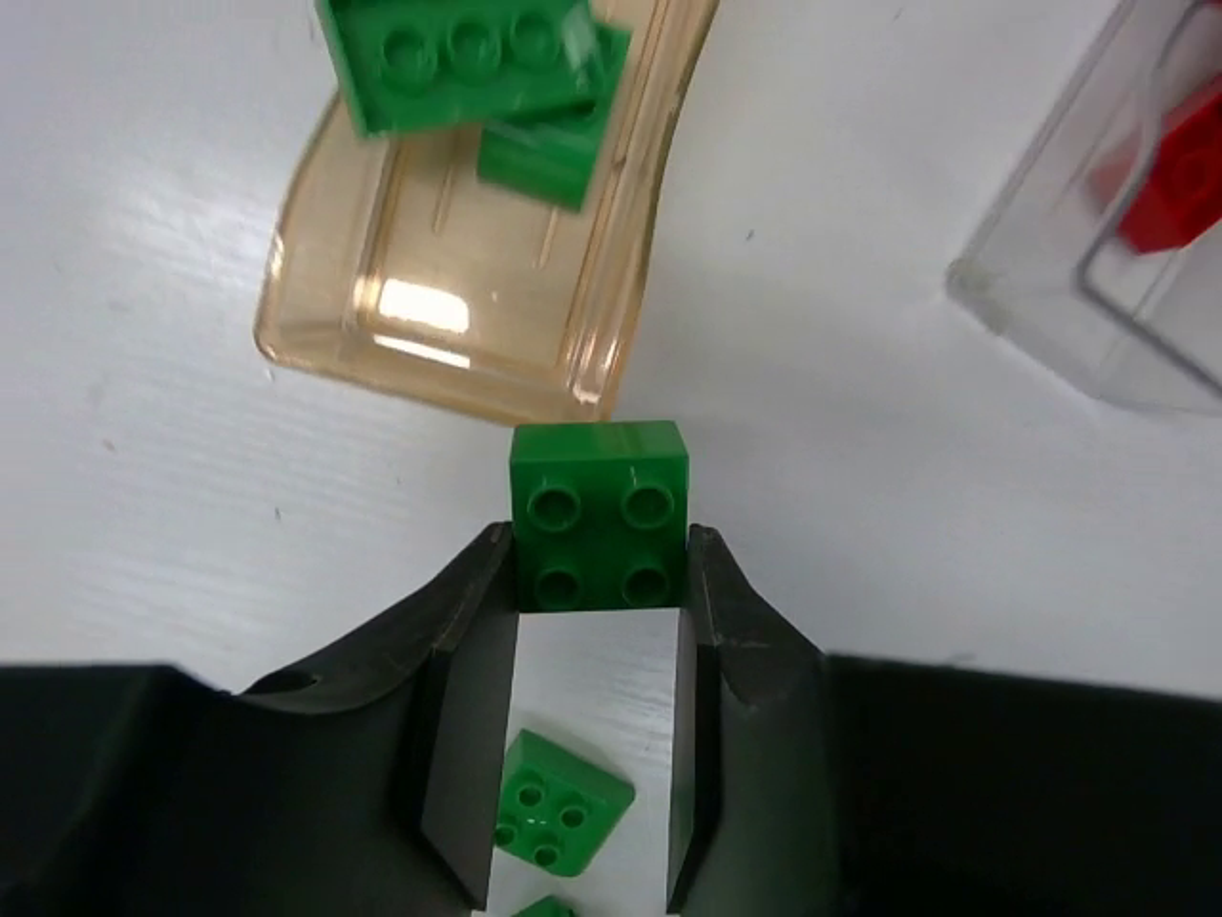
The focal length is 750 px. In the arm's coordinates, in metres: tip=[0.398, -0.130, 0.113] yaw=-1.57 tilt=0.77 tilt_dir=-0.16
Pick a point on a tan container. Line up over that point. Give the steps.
Tan container: at (459, 383)
Spot straight below the gripper: (580, 549)
Error right in the picture ≈ -0.028 m
Error up in the picture ≈ 0.031 m
Picture right, in the arm's axes = (cos(yaw), sin(yaw)) = (cos(-1.57), sin(-1.57)) = (0.001, -1.000)
Picture up, in the arm's axes = (-sin(yaw), cos(yaw)) = (1.000, 0.001)
Move = error right * picture right + error up * picture up = -0.028 * (0.001, -1.000) + 0.031 * (1.000, 0.001) = (0.031, 0.028) m
Target = tip + move = (0.398, -0.130) + (0.031, 0.028) = (0.429, -0.102) m
Distance to move = sqrt(0.031^2 + 0.028^2) = 0.042 m
Lined up before moving (within 0.02 m)? 0.042 >= 0.02, so no
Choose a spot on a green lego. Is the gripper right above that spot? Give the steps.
Green lego: at (564, 799)
Spot straight below the gripper: (580, 549)
Error right in the picture ≈ 0.004 m
Error up in the picture ≈ -0.101 m
Picture right, in the arm's axes = (cos(yaw), sin(yaw)) = (cos(-1.57), sin(-1.57)) = (0.001, -1.000)
Picture up, in the arm's axes = (-sin(yaw), cos(yaw)) = (1.000, 0.001)
Move = error right * picture right + error up * picture up = 0.004 * (0.001, -1.000) + (-0.101) * (1.000, 0.001) = (-0.101, -0.004) m
Target = tip + move = (0.398, -0.130) + (-0.101, -0.004) = (0.297, -0.134) m
Distance to move = sqrt((-0.101)^2 + (-0.004)^2) = 0.101 m
Lined up (within 0.02 m)? 0.101 >= 0.02, so no
